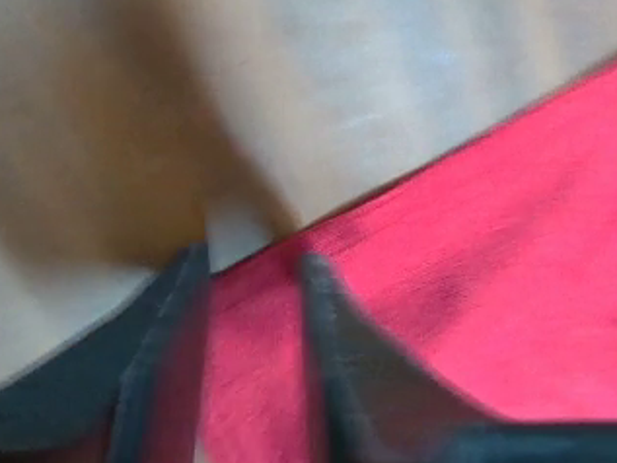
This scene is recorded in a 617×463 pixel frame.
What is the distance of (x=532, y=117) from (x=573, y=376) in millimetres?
70

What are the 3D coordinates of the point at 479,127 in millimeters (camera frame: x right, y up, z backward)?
(34, 21, -151)

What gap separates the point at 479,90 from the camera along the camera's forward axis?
147 mm

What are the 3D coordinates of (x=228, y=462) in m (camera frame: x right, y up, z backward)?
(-0.018, -0.052, -0.179)

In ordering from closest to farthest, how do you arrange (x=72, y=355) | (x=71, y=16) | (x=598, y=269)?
1. (x=72, y=355)
2. (x=71, y=16)
3. (x=598, y=269)

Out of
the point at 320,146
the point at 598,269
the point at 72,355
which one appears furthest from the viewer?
the point at 598,269

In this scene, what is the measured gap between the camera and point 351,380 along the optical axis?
8.8 centimetres

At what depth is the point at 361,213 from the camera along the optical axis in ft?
0.51

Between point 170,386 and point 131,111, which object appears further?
point 131,111

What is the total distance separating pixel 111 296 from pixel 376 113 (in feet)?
0.21

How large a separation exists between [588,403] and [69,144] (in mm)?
139

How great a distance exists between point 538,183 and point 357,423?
0.10m

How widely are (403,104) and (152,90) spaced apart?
48 mm

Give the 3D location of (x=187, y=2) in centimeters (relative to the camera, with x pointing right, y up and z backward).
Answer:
(-2.1, 4.0, -12.9)

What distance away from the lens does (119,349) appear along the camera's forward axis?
0.317 feet

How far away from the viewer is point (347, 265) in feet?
0.52

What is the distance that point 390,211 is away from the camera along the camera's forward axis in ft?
0.51

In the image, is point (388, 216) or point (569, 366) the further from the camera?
point (569, 366)

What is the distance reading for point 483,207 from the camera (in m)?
0.16

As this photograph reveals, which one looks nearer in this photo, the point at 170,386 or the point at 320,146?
the point at 170,386

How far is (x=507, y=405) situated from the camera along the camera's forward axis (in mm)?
188

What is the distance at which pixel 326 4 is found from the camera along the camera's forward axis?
0.13m
